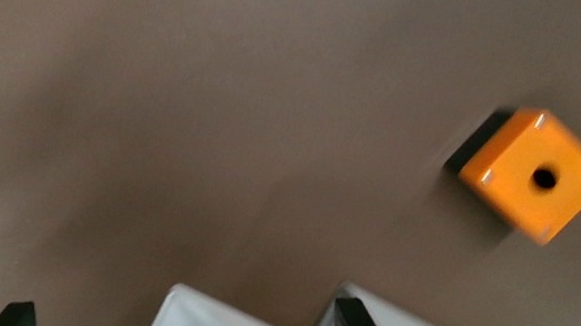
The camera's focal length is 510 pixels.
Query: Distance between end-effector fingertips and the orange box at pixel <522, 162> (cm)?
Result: Around 33.8 cm to the orange box at pixel <522, 162>.
